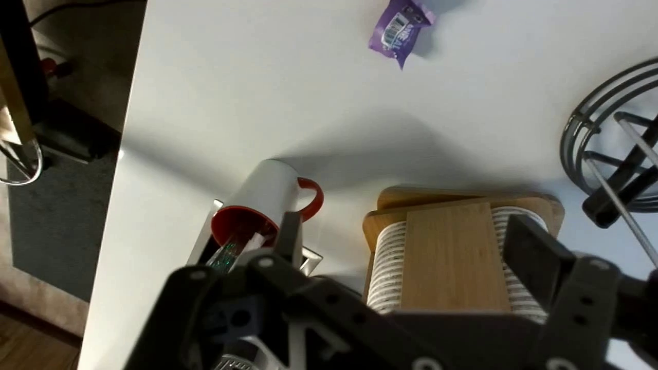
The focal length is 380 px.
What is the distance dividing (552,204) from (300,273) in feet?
1.355

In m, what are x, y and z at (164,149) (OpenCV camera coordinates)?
(-0.232, -0.052, 0.525)

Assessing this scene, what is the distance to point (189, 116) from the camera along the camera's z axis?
483 mm

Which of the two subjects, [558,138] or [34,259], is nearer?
[558,138]

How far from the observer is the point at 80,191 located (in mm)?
1884

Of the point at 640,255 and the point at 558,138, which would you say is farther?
the point at 640,255

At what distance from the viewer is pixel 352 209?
51.9cm

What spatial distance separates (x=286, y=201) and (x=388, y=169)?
132mm

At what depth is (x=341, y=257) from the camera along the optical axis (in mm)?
583

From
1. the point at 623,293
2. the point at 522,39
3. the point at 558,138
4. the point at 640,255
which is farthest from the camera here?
the point at 640,255

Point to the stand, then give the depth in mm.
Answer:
[580,120], 371 mm

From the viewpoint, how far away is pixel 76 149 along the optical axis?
1614 mm

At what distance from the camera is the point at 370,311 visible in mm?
88

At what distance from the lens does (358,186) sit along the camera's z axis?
493 mm

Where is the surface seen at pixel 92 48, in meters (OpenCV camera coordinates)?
(-0.912, -0.527, 1.442)

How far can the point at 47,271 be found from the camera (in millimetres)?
2405

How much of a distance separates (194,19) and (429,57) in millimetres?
253

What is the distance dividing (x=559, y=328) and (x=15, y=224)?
9.200 feet
